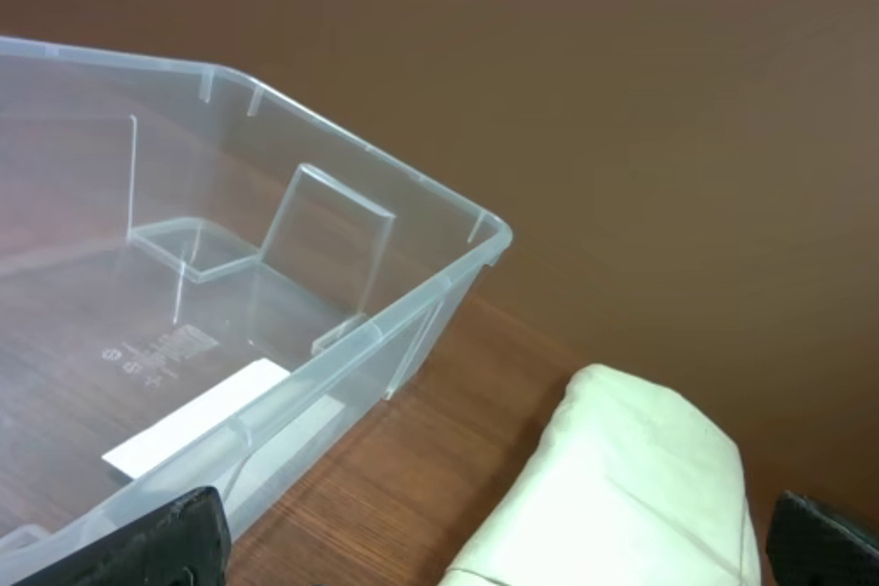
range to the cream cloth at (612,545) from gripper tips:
26.2 cm
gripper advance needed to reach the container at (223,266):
34.2 cm
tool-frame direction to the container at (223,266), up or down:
down
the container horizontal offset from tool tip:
23.0 cm to the left
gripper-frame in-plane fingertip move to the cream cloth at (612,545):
5.7 cm to the right and 19.0 cm down
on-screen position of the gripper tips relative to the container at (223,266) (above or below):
below
